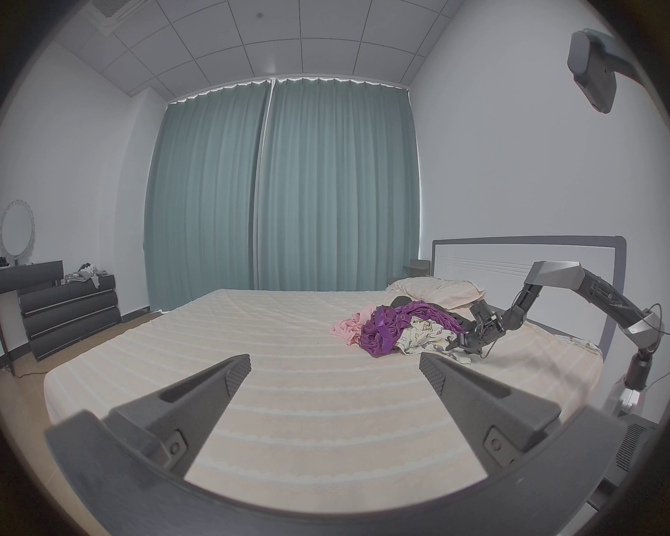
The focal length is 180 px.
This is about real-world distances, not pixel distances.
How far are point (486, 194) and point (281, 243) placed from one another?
179.2 centimetres

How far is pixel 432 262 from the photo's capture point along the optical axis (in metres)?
1.591

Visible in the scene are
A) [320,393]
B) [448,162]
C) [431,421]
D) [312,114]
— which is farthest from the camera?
[312,114]

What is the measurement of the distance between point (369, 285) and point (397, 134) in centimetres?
178.0

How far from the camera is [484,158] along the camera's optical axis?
89.5cm

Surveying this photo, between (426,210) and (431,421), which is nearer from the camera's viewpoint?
(431,421)

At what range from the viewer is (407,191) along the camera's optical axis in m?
1.830

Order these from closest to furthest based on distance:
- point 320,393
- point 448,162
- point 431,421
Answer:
1. point 431,421
2. point 320,393
3. point 448,162

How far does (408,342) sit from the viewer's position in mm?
586

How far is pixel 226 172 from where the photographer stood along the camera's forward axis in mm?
1645

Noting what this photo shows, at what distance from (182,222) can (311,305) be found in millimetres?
1841

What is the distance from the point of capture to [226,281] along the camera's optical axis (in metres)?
1.781

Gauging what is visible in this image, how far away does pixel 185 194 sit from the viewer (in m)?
1.632

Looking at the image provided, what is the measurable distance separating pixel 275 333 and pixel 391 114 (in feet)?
8.220

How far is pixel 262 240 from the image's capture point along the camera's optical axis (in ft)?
5.713

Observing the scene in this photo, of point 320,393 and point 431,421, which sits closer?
point 431,421

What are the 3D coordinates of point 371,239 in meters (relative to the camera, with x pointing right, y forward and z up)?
(0.391, 1.848, 0.286)

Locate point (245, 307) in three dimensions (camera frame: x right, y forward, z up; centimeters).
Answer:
(-53.5, 102.4, -24.8)

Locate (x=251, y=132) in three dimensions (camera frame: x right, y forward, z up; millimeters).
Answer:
(-915, 1609, 1495)

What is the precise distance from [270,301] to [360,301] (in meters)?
0.620

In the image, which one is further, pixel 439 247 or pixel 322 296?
pixel 439 247

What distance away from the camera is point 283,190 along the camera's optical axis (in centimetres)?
172.0

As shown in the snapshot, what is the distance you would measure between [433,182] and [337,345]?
1759 mm
